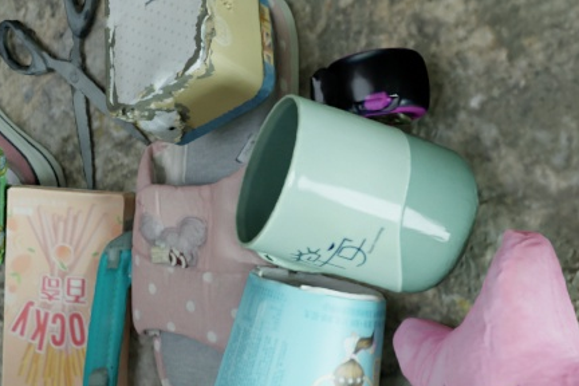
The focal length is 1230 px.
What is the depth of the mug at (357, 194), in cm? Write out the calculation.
Edge pixels: (245, 167), (467, 240)
Real size ≈ 12.4 cm
Size in pixels = √((467 − 245)² + (240 − 167)²) = 234 px
Distance = focal length × real size ÷ size in pixels = 1230 × 12.4 ÷ 234 = 65.2 cm
